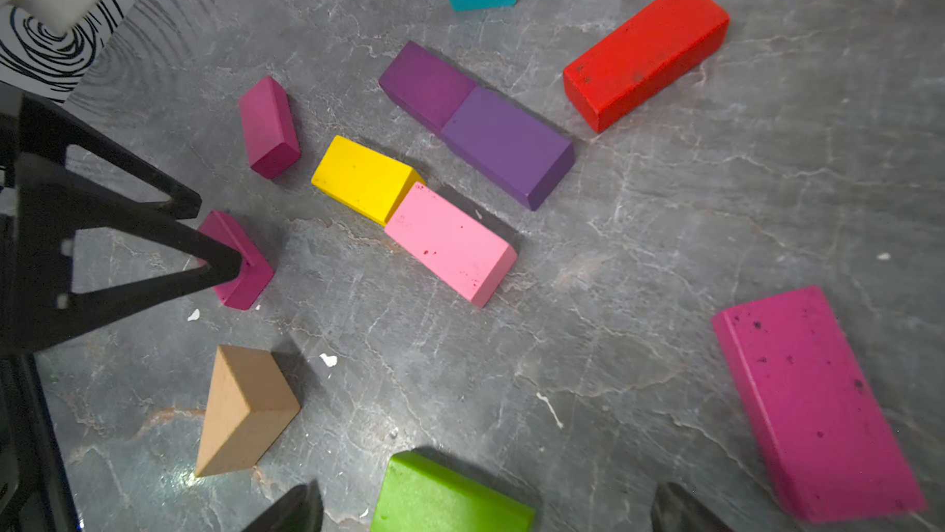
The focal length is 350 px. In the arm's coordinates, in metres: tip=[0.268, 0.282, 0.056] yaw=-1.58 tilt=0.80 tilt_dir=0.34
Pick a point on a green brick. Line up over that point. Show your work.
Green brick: at (452, 527)
Going straight down, the gripper lands at: (529, 472)
Error right in the image ~ -0.027 m
Error up in the image ~ -0.016 m
Image right, in the arm's axes = (cos(yaw), sin(yaw)) = (cos(-1.58), sin(-1.58)) = (-0.009, -1.000)
Image up, in the arm's axes = (-sin(yaw), cos(yaw)) = (1.000, -0.009)
Move = error right * image right + error up * image up = -0.027 * (-0.009, -1.000) + (-0.016) * (1.000, -0.009) = (-0.016, 0.027) m
New position = tip + move = (0.268, 0.282) + (-0.016, 0.027) = (0.252, 0.309) m
Distance to move = sqrt((-0.016)**2 + 0.027**2) = 0.031 m
Lined up before the move (within 0.02 m)? 0.031 >= 0.02, so no
